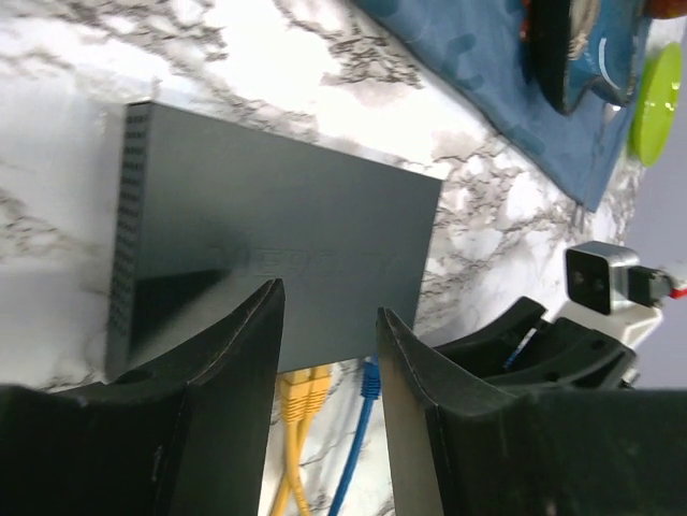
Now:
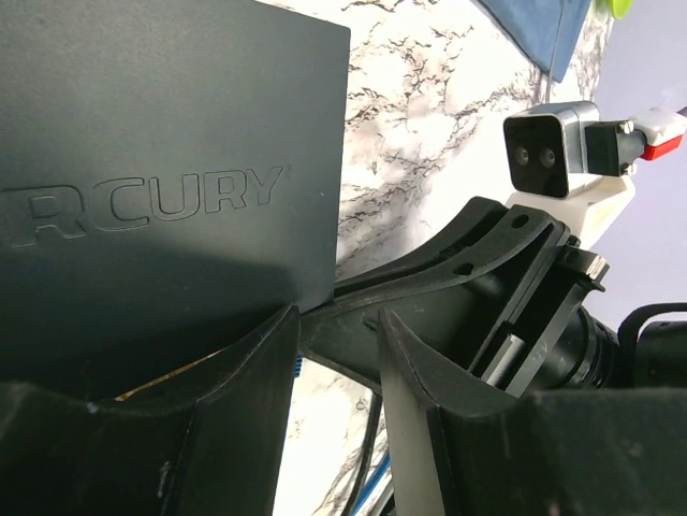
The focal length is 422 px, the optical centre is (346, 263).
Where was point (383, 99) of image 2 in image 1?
[453, 215]
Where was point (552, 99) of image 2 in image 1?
[586, 224]
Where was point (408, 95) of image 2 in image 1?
[470, 214]
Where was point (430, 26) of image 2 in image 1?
[490, 170]
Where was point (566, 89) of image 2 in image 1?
[600, 218]
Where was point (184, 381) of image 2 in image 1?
on the gripper
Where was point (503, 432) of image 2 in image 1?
on the gripper
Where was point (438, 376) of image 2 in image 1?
on the gripper
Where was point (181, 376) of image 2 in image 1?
on the gripper
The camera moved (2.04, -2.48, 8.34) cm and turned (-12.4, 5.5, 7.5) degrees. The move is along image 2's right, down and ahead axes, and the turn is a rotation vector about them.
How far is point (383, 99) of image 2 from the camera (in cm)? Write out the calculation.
Same point in image 1: (453, 215)
Lens distortion: small
Corrected for the turn = (453, 215) rotated by (12.4, -5.5, -7.5) degrees = (402, 109)
Disparity in x = 402 − 383 = 19 px
Pixels from centre = 402 − 346 = 56 px
Depth = (focal length × move right − pixels from centre × move ahead) / disparity = (422 × 2.04 − 56 × 8.34) / 19 = (860.88 − 467.04) / 19 = 393.84 / 19 = 20.7 cm
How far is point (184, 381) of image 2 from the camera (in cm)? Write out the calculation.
Same point in image 1: it moves with the camera, so can't triangulate
Depth by eye ≈ 8.3 cm
